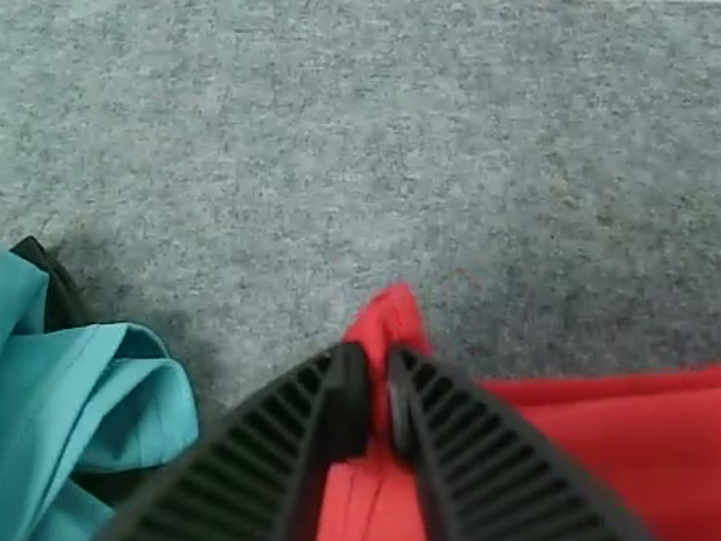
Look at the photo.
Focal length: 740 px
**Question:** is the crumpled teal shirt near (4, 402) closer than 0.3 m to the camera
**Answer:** yes

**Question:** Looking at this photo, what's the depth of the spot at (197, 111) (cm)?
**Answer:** 30.2 cm from the camera.

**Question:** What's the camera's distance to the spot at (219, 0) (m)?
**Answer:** Depth: 0.324 m.

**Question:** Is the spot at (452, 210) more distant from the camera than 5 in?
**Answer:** yes

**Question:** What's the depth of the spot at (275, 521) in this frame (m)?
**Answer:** That's 0.093 m.

